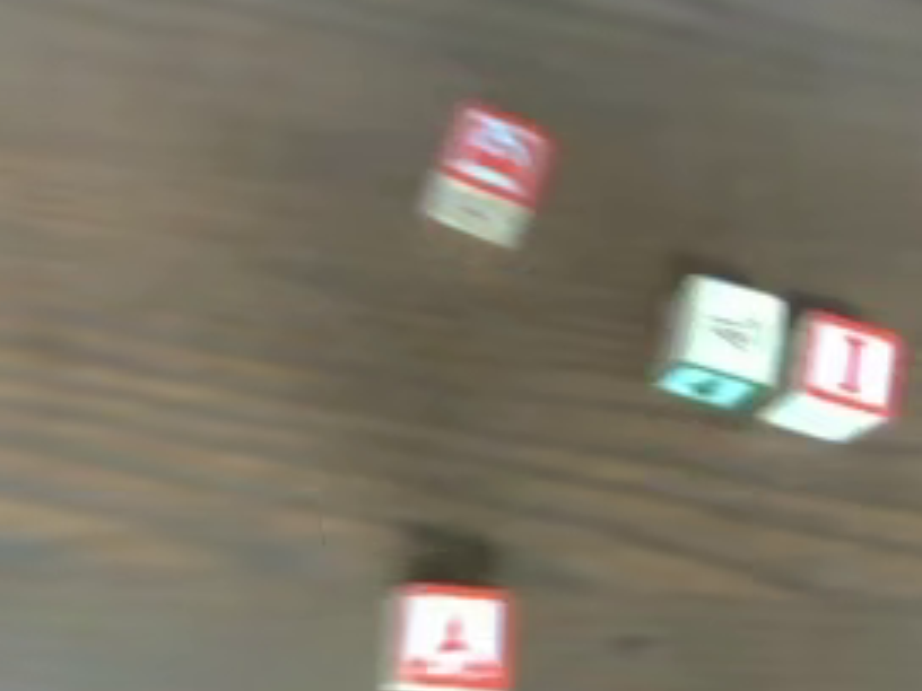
Edge to edge, how wide is the red-bordered cube at (842,387) (centimetres)?
=> 3.6 centimeters
